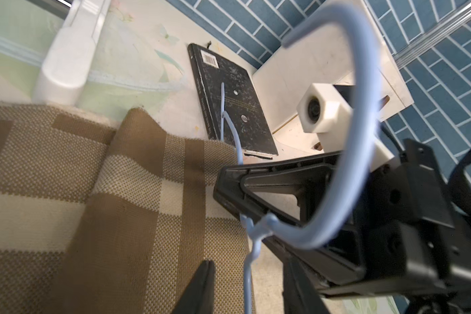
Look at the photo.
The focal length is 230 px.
Could you tell me how far to the left or right the white barcode label is from the fingers? No need to be exact.
Answer:
73 mm to the left, more or less.
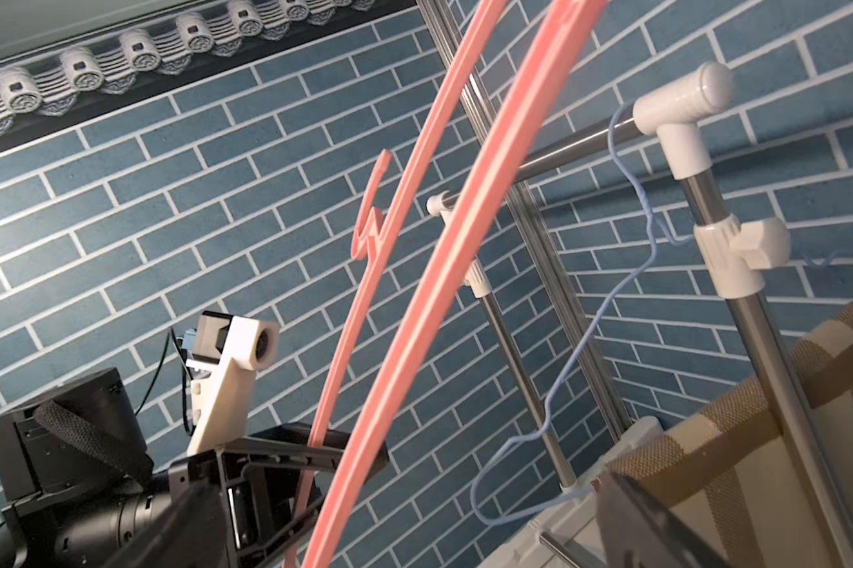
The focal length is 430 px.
Could you tell me how far to the left or right the tan checked cloth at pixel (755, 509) is from the fingers? No need to be exact.
Answer:
253 mm to the right, more or less.
